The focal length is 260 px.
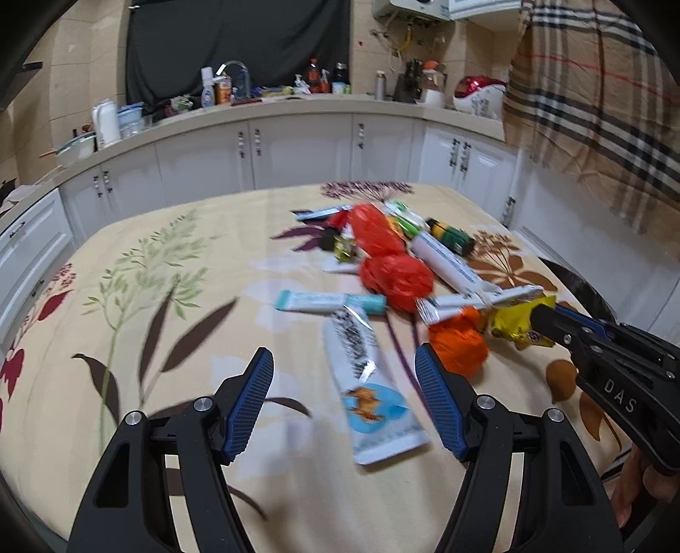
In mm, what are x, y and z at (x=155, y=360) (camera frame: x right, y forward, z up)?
(-148, 160, -59)

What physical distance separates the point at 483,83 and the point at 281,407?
136.4 centimetres

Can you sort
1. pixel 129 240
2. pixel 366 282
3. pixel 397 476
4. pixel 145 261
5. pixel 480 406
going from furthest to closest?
pixel 129 240 → pixel 145 261 → pixel 366 282 → pixel 397 476 → pixel 480 406

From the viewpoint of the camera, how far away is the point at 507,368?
16.5 cm

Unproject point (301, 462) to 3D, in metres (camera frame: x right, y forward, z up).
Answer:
(-0.023, 0.119, -0.098)

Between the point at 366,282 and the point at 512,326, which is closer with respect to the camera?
the point at 512,326

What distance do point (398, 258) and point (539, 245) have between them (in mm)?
653

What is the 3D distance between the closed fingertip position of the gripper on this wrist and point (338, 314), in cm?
4.9

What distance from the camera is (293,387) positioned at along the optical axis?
0.518 feet

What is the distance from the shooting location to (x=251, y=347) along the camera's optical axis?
18.0 centimetres

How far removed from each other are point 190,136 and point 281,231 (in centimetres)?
93.2

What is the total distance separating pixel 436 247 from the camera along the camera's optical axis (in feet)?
0.775

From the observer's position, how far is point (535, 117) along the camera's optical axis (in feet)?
1.394

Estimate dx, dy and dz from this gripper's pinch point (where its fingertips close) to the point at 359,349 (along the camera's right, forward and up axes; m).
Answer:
(0.010, 0.026, -0.004)

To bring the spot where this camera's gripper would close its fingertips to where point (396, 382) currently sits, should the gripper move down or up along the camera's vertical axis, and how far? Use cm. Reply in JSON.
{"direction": "down", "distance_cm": 2.9}

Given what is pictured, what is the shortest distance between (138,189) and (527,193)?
4.995 feet

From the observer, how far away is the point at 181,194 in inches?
37.70

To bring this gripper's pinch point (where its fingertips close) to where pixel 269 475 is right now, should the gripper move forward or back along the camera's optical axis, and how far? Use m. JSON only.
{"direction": "back", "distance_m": 0.020}

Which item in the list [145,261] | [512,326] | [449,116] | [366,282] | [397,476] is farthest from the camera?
[449,116]

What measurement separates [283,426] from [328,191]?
37.3 cm

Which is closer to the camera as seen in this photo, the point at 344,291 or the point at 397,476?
the point at 397,476

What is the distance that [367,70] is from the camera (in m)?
1.203

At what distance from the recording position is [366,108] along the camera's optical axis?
912mm

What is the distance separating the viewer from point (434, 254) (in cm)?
23.6

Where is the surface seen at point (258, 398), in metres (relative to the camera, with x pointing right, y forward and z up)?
(-0.033, 0.090, -0.043)

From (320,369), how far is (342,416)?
0.037 meters

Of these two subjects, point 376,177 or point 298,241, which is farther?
point 376,177
